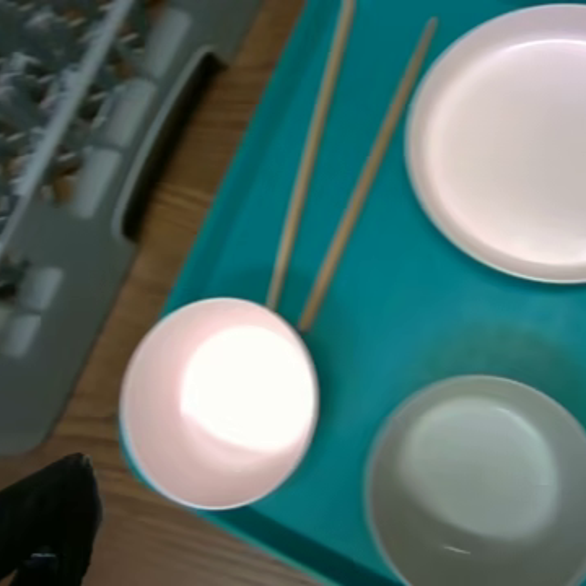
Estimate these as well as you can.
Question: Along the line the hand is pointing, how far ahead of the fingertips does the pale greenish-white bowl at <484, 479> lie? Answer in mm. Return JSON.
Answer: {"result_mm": 160}

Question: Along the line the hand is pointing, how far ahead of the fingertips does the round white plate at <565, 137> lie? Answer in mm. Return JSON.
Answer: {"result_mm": 277}

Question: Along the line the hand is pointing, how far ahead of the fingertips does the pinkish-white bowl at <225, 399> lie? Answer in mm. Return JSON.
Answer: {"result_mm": 204}

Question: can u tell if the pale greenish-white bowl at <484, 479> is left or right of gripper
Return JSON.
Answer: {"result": "right"}

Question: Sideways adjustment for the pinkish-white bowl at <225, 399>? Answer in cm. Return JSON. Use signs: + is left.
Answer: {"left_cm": 7.9}

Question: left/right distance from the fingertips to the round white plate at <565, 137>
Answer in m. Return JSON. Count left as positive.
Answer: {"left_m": -0.137}

